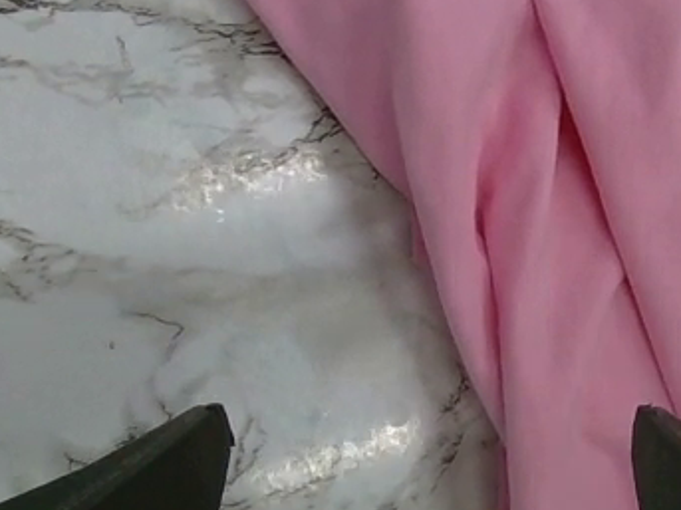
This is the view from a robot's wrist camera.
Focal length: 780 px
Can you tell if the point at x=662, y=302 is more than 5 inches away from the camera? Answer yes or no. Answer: Yes
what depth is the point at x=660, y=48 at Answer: 10.0 inches from the camera.
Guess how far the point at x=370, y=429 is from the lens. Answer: Roughly 10.3 inches.
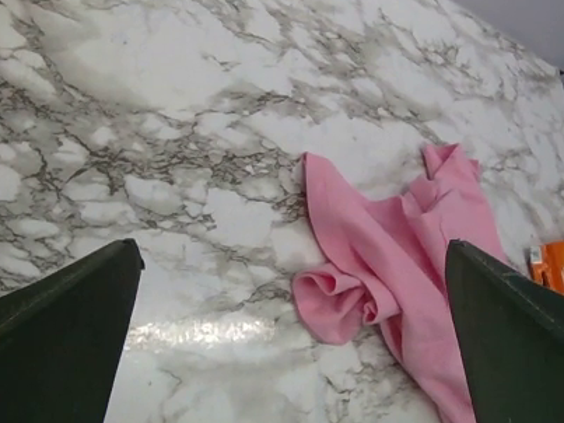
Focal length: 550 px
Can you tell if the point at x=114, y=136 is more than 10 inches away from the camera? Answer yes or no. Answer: Yes
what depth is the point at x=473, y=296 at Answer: 4.9 inches from the camera.
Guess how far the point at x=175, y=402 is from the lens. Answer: Roughly 13.2 inches.
